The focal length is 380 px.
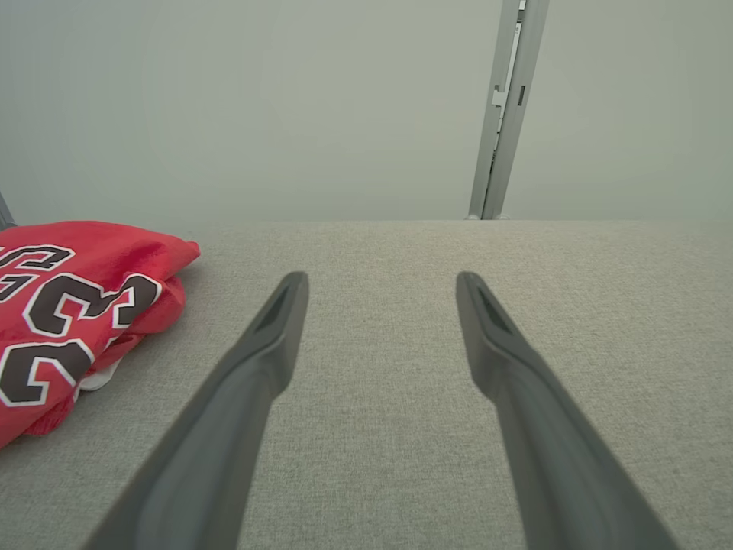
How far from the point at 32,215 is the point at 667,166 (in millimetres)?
1332

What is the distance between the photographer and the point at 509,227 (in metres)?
0.483

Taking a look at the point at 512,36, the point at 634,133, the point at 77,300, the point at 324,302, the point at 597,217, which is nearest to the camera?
the point at 77,300

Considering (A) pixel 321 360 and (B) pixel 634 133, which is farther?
(B) pixel 634 133

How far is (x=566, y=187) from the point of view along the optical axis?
77.0cm

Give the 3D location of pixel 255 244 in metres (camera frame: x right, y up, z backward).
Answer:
(-0.126, 0.034, -0.421)

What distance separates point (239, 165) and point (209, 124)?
0.089 meters

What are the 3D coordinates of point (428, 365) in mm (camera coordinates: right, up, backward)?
(46, -66, -271)

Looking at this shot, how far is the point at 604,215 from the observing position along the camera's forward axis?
80.1 cm

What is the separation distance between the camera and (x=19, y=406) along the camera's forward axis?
19.5cm

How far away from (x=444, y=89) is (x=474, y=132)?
101 mm

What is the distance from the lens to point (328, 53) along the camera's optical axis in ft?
2.031

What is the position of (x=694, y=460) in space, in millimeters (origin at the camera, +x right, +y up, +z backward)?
(196, -111, -216)

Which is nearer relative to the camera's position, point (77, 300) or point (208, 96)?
point (77, 300)

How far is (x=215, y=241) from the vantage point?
0.433m

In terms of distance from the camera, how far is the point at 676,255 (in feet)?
1.357

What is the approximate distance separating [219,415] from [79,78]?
0.817 m

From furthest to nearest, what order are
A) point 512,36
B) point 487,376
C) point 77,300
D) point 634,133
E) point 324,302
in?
1. point 634,133
2. point 512,36
3. point 324,302
4. point 77,300
5. point 487,376

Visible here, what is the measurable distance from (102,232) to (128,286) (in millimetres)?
62

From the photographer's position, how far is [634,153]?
2.394 ft

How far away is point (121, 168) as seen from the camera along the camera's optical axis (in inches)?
27.94

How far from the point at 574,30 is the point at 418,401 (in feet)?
2.299
